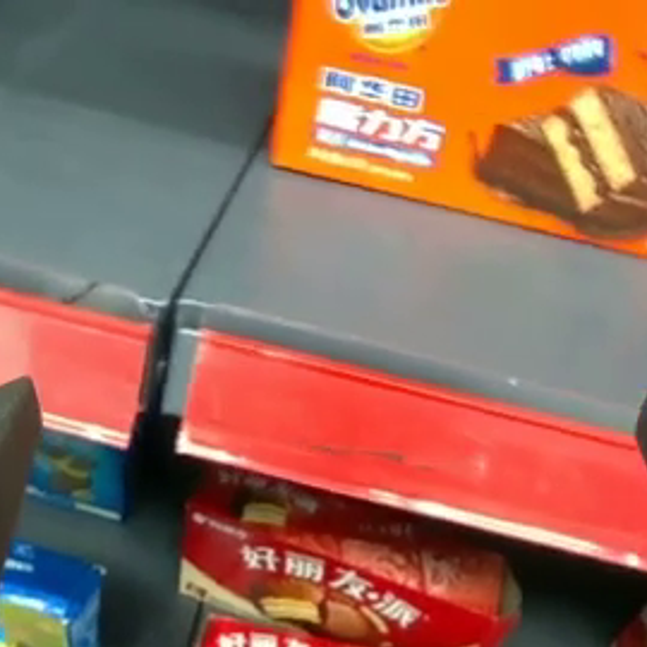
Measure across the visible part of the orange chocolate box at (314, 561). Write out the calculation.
Real size ≈ 22.3 cm
Edges: (186, 529), (516, 612)
Size in the image = √((516 - 186)² + (612 - 529)²) = 340 px
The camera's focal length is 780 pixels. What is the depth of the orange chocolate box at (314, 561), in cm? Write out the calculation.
Depth = focal length · real size / size in the image = 780 · 22.3 / 340 = 51.2 cm
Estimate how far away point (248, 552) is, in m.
0.528
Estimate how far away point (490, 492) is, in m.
0.217
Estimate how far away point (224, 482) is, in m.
0.534
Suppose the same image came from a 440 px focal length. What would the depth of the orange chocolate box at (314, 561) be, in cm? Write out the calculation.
Depth = focal length · real size / size in the image = 440 · 22.3 / 340 = 28.9 cm
